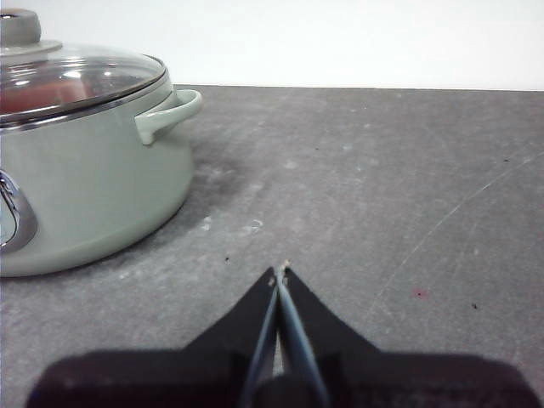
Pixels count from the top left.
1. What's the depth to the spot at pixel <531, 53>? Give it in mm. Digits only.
636
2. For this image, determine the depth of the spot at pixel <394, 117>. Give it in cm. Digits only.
59.7
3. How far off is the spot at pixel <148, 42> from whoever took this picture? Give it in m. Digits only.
0.833
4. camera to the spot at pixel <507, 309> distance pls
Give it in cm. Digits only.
26.9
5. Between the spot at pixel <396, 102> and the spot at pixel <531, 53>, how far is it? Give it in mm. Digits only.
232
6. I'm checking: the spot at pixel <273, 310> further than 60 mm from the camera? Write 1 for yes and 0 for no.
1
